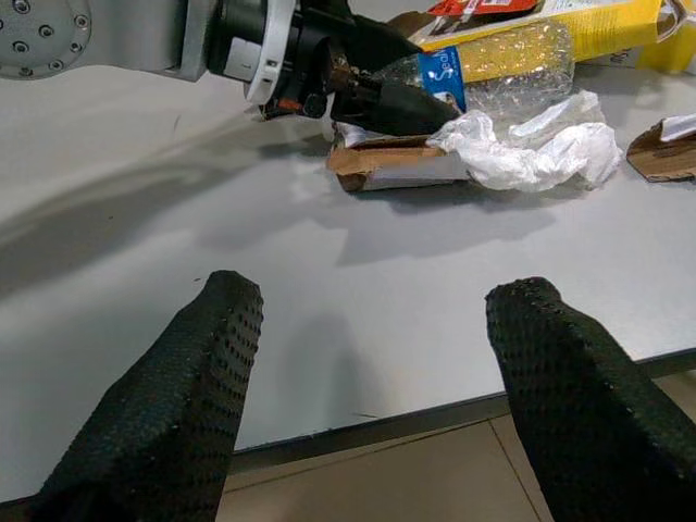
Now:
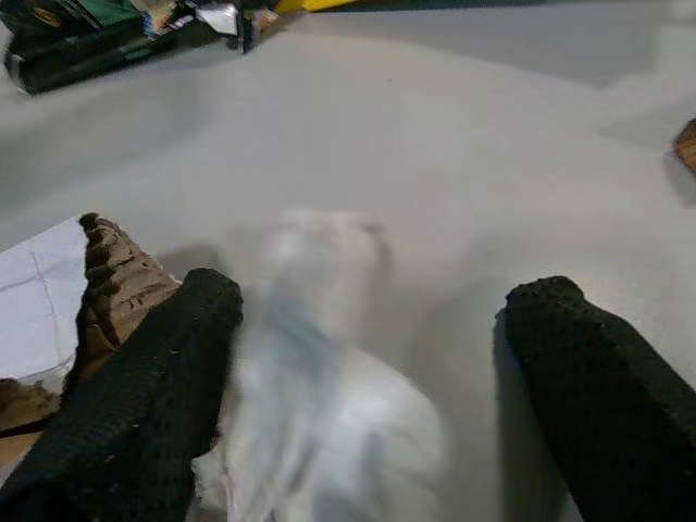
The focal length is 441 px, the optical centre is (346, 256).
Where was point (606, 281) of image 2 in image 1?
[609, 199]
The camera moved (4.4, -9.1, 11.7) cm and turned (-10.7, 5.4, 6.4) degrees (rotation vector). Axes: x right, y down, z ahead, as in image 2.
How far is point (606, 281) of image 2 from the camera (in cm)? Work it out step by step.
Same point in image 1: (609, 199)
Lens distortion: small
With the camera's turn undone = (609, 199) rotated by (10.7, -5.4, -6.4) degrees = (554, 90)
Shift in y = 90 − 281 = -191 px
Pixels from centre = 90 − 256 = -166 px
Depth = (focal length × move down − pixels from centre × move ahead) ÷ shift = (441 × (-9.1) − (-166) × 11.7) ÷ (-191) = (-4013.1 − (-1942.2)) ÷ (-191) = -2070.9 ÷ (-191) = 10.8 cm
